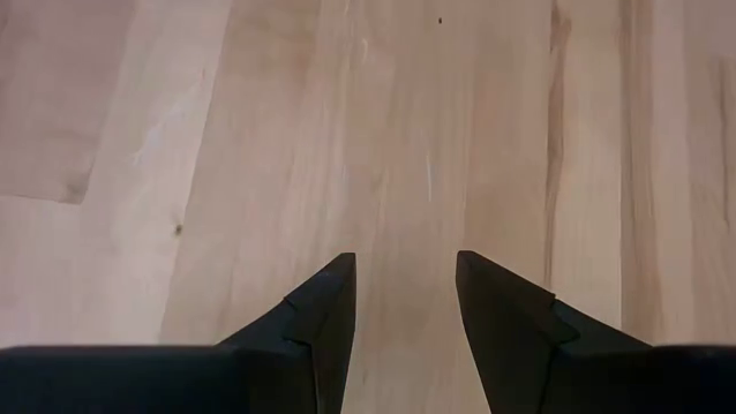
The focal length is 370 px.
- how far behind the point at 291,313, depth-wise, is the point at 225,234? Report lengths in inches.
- approx. 4.4 in
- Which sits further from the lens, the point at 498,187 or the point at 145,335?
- the point at 498,187
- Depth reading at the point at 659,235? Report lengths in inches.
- approx. 8.3 in
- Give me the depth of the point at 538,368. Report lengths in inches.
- approx. 2.5 in
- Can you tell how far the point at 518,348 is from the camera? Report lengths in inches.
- approx. 2.7 in
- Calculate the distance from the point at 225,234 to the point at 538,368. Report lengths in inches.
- approx. 6.0 in
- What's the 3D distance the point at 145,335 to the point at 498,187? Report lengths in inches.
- approx. 7.4 in
